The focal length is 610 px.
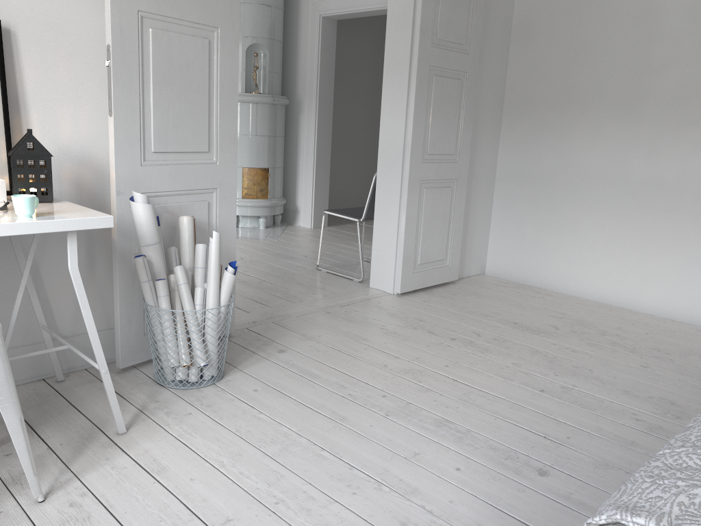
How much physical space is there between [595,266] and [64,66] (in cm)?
349

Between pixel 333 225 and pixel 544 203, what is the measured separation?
2.78m

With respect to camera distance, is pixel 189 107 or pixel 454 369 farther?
pixel 454 369

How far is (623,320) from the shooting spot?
3.81 meters

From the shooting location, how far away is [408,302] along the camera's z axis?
3934 mm

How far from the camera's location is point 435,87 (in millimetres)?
3886

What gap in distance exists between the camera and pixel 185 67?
2.60m

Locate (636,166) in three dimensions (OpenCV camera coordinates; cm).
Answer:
(188, -62, 398)

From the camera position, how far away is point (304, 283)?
4.26 metres

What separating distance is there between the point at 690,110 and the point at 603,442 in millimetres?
2443

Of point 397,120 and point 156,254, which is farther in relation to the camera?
point 397,120

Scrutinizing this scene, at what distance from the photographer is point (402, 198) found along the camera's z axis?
3958 millimetres

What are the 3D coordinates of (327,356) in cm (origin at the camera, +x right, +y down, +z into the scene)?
(-11, 46, 294)

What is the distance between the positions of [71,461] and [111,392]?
25 centimetres

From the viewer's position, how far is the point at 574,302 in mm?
4156

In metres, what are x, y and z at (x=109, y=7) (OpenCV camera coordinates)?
(-0.91, -0.95, 2.29)

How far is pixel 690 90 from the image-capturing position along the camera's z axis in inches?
146

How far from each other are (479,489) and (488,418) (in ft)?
1.68

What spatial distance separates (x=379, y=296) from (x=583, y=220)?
1.56m

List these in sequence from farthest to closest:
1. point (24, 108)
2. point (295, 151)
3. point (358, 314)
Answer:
point (295, 151) → point (358, 314) → point (24, 108)

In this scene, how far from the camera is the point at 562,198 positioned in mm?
4361

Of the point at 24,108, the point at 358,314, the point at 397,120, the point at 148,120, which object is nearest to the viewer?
the point at 24,108

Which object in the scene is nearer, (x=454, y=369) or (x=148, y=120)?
(x=148, y=120)
